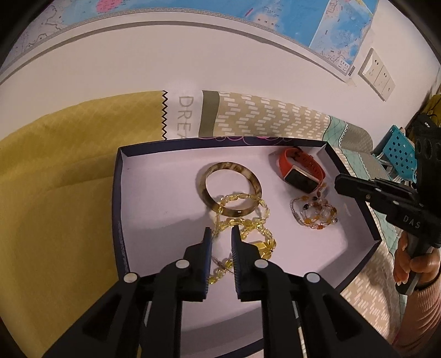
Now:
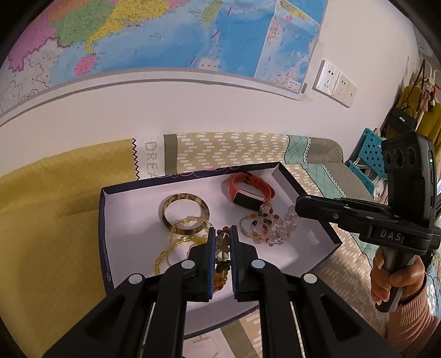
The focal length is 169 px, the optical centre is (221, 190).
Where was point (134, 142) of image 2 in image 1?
[164, 95]
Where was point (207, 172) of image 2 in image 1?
[258, 139]
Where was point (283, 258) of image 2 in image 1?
[334, 249]
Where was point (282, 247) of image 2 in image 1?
[332, 236]
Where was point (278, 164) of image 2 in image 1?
[326, 144]
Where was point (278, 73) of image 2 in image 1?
[331, 49]
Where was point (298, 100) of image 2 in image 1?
[344, 81]
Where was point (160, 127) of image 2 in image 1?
[198, 81]
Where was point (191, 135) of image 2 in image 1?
[235, 96]
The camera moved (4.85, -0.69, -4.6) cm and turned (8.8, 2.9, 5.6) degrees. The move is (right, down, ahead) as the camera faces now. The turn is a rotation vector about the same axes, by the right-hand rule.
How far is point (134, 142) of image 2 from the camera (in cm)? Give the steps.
In image 1: (164, 95)
Lens distortion: too large to triangulate
Depth ~ 23.5 cm
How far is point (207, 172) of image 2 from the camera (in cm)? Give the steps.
In image 1: (258, 139)
Lens distortion: small
With the camera's turn undone = (258, 139) rotated by (-8.8, -2.9, -5.6) degrees = (244, 164)
Disparity in x = 244 - 207 = 37 px
Pixels from centre = 244 - 221 = 23 px
Depth = (focal length * move right - pixels from centre * move ahead) / disparity = (169 * 4.85 - 23 * (-4.6)) / 37 = (819.65 - (-105.8)) / 37 = 925.45 / 37 = 25.0 cm
